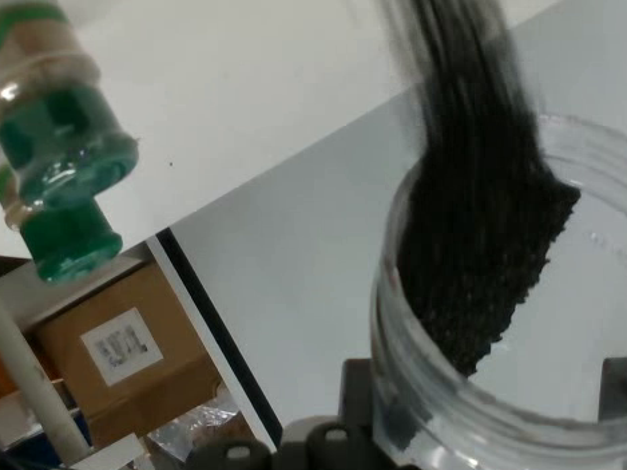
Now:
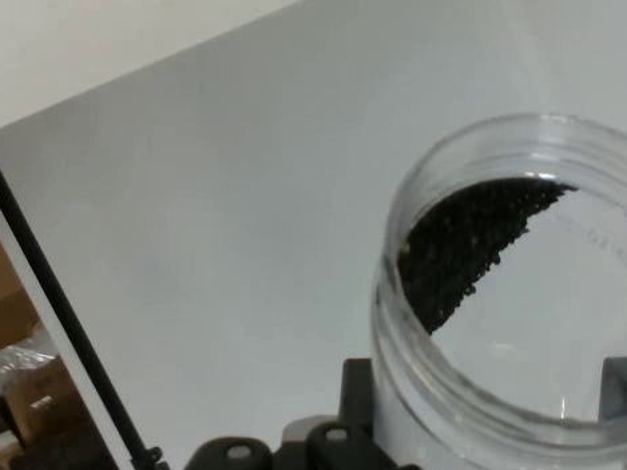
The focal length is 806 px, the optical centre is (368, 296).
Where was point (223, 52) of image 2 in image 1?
[372, 120]
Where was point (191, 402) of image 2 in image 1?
hidden
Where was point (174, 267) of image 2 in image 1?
[338, 325]
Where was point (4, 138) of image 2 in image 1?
[184, 220]
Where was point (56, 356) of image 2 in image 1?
[238, 412]
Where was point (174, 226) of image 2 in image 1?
[336, 287]
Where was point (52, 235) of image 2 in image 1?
[229, 303]
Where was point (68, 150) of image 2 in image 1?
[239, 225]
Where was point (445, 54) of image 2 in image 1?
[589, 95]
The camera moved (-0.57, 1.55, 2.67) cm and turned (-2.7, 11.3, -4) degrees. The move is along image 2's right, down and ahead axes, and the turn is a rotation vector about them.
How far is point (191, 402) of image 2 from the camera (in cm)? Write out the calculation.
In image 1: hidden, so can't triangulate
Depth by eye ≈ 109.9 cm
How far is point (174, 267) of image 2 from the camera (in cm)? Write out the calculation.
In image 1: (338, 325)
Lens distortion: small
With the camera's turn undone = (338, 325) rotated by (2.7, -11.3, 4) degrees = (175, 279)
Parallax in y = 279 − 267 = 12 px
Pixels from centre = 279 − 296 = -17 px
Depth = (focal length × move down − pixels from centre × move ahead) ÷ parallax = (806 × 1.55 − (-17) × 2.67) ÷ 12 = (1249.3 − (-45.39)) ÷ 12 = 1294.69 ÷ 12 = 107.9 cm
